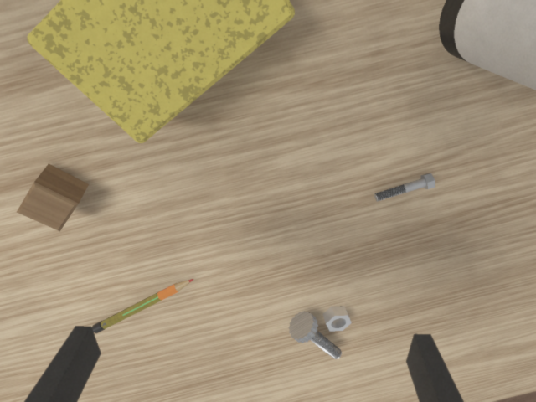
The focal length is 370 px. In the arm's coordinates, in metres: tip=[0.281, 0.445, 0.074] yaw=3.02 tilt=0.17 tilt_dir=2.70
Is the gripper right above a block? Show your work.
Block: pixel (53, 198)
Where the gripper would land: (233, 178)
Gap right in the image ~ -0.095 m
Gap up in the image ~ 0.009 m (as if seen from straight overhead; perspective puts the point's pixel below the landing spot)
Image right, in the arm's axes = (cos(yaw), sin(yaw)) = (cos(3.02), sin(3.02)) = (-0.993, 0.121)
Image up, in the arm's axes = (-sin(yaw), cos(yaw)) = (-0.121, -0.993)
Move = gap right * image right + gap up * image up = -0.095 * (-0.993, 0.121) + 0.009 * (-0.121, -0.993) = (0.093, -0.020) m
Target = tip + move = (0.281, 0.445) + (0.093, -0.020) = (0.374, 0.425) m
Distance to move = sqrt(0.093**2 + (-0.020)**2) = 0.095 m
Lined up (within 0.02 m)? 0.095 >= 0.02, so no
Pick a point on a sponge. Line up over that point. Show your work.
Sponge: pixel (152, 51)
Where the gripper would land: (233, 178)
Gap right in the image ~ -0.028 m
Gap up in the image ~ 0.082 m
Image right, in the arm's axes = (cos(yaw), sin(yaw)) = (cos(3.02), sin(3.02)) = (-0.993, 0.121)
Image up, in the arm's axes = (-sin(yaw), cos(yaw)) = (-0.121, -0.993)
Move = gap right * image right + gap up * image up = -0.028 * (-0.993, 0.121) + 0.082 * (-0.121, -0.993) = (0.018, -0.085) m
Target = tip + move = (0.281, 0.445) + (0.018, -0.085) = (0.299, 0.360) m
Distance to move = sqrt(0.018**2 + (-0.085)**2) = 0.087 m
Already lined up (within 0.02 m)? 0.087 >= 0.02, so no
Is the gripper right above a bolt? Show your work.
Bolt: pixel (408, 187)
Where the gripper would land: (233, 178)
Gap right in the image ~ 0.112 m
Gap up in the image ~ -0.012 m
Image right, in the arm's axes = (cos(yaw), sin(yaw)) = (cos(3.02), sin(3.02)) = (-0.993, 0.121)
Image up, in the arm's axes = (-sin(yaw), cos(yaw)) = (-0.121, -0.993)
Move = gap right * image right + gap up * image up = 0.112 * (-0.993, 0.121) + (-0.012) * (-0.121, -0.993) = (-0.110, 0.025) m
Target = tip + move = (0.281, 0.445) + (-0.110, 0.025) = (0.171, 0.470) m
Distance to move = sqrt((-0.110)**2 + 0.025**2) = 0.113 m
Lined up (within 0.02 m)? 0.113 >= 0.02, so no
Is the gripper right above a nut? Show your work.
Nut: pixel (336, 314)
Where the gripper would land: (233, 178)
Gap right in the image ~ 0.075 m
Gap up in the image ~ -0.129 m
Image right, in the arm's axes = (cos(yaw), sin(yaw)) = (cos(3.02), sin(3.02)) = (-0.993, 0.121)
Image up, in the arm's axes = (-sin(yaw), cos(yaw)) = (-0.121, -0.993)
Move = gap right * image right + gap up * image up = 0.075 * (-0.993, 0.121) + (-0.129) * (-0.121, -0.993) = (-0.059, 0.137) m
Target = tip + move = (0.281, 0.445) + (-0.059, 0.137) = (0.222, 0.582) m
Distance to move = sqrt((-0.059)**2 + 0.137**2) = 0.149 m
Lined up (within 0.02 m)? 0.149 >= 0.02, so no
